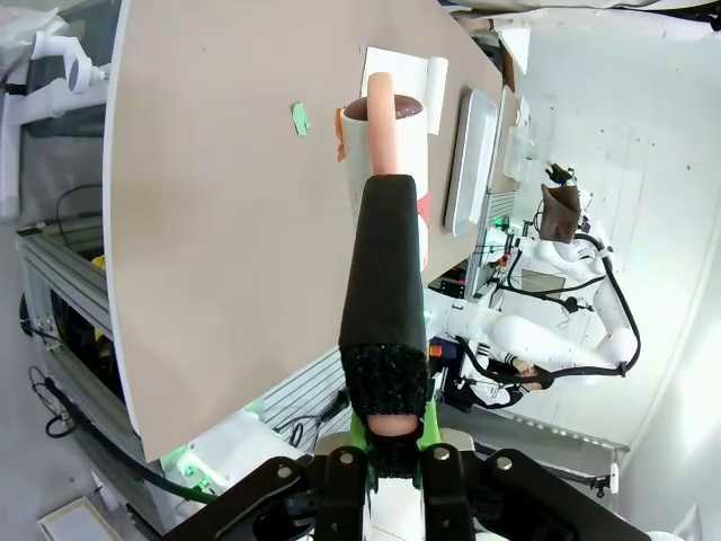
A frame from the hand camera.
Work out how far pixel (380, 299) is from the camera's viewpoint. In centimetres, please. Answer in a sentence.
The distance from the camera to pixel (380, 299) is 9.4 cm.
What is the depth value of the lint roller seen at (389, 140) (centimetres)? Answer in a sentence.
Measured from the camera, the lint roller seen at (389, 140) is 14.7 cm away.
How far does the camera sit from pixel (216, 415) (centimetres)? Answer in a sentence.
In this image, the depth of pixel (216, 415) is roughly 41.7 cm.
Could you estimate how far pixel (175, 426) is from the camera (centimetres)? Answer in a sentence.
The camera sees pixel (175, 426) at a depth of 36.3 cm.
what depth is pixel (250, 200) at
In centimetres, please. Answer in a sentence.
The distance between the camera and pixel (250, 200) comes out to 38.7 cm.
